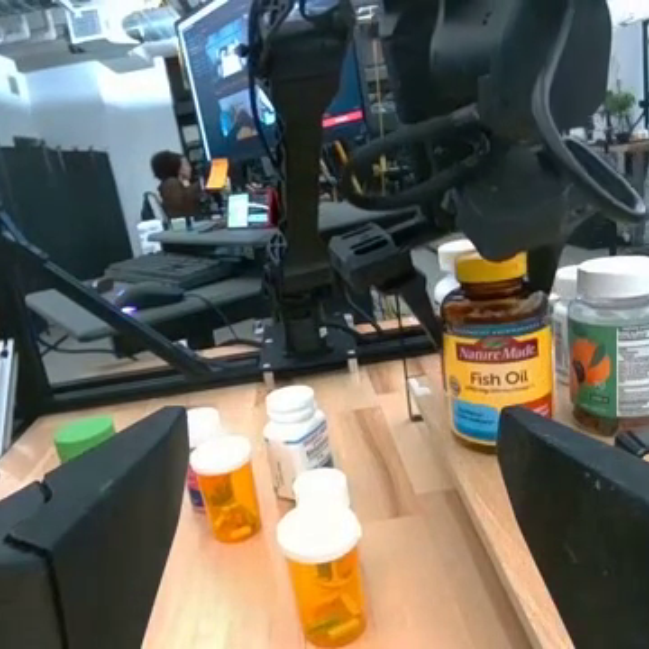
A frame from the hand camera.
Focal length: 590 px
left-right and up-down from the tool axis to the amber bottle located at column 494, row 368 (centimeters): right: 12; down: 10
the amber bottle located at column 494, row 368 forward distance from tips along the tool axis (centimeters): 25
